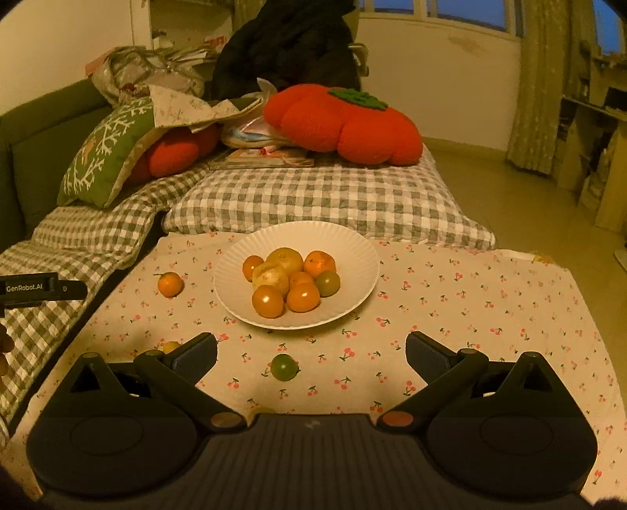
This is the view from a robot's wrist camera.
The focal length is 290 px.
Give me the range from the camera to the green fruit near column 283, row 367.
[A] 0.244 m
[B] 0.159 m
A
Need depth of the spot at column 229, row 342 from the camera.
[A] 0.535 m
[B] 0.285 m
B
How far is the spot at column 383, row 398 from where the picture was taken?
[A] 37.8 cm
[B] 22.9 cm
B
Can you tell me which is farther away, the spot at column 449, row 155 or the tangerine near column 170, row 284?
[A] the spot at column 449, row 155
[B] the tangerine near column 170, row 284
A
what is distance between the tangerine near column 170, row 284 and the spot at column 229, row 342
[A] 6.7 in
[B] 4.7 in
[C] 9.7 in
B
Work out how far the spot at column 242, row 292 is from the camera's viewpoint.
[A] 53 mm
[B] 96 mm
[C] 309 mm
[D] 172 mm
C
